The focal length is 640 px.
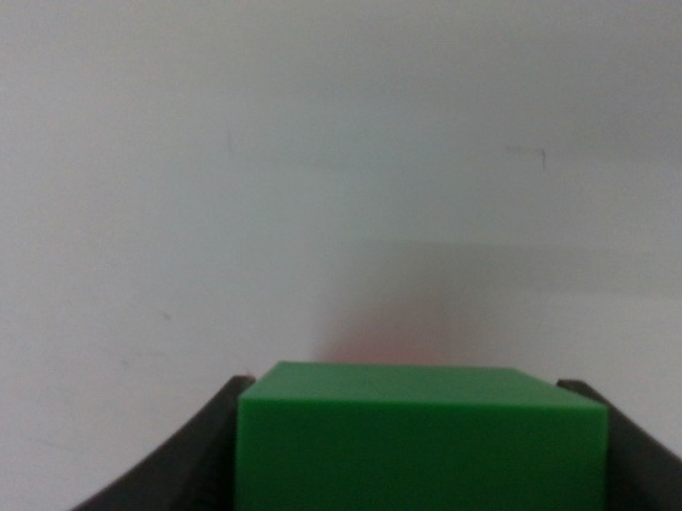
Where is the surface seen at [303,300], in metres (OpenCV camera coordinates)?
(-0.013, 0.015, 0.219)

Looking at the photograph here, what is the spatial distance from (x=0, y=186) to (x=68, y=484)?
10.2 cm

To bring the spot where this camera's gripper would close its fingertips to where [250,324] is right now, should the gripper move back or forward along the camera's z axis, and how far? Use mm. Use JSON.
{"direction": "forward", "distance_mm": 99}

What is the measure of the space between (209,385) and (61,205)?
0.259 ft

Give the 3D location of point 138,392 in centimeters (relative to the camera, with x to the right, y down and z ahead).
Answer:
(-6.6, 4.5, 21.5)

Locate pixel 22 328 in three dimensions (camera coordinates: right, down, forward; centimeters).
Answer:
(-10.5, 2.4, 21.8)

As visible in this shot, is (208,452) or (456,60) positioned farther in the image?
(456,60)

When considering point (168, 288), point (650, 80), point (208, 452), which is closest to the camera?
point (208, 452)

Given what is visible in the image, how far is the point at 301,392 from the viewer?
0.116 m

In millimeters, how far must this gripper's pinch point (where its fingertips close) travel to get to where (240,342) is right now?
108

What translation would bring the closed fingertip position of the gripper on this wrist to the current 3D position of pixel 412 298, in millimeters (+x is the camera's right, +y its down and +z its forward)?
(14, -16, 106)

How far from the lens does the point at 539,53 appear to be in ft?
0.779

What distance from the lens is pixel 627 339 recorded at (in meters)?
0.228

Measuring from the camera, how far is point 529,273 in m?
0.230

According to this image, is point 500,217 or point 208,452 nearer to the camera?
point 208,452

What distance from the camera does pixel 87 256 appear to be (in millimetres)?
220

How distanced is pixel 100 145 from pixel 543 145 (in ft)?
0.517

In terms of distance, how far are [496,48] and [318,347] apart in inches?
4.98

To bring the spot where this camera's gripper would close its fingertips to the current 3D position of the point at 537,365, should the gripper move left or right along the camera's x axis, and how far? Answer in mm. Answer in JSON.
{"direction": "right", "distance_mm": 59}

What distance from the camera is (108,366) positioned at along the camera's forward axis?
216 mm

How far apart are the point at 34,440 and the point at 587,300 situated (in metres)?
0.194

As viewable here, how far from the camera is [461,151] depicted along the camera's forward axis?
0.231m

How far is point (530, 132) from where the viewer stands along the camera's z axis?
23.5 centimetres

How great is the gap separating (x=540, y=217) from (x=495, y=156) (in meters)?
0.028

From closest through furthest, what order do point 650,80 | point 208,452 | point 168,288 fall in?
point 208,452 < point 168,288 < point 650,80

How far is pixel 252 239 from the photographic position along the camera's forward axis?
8.72 inches
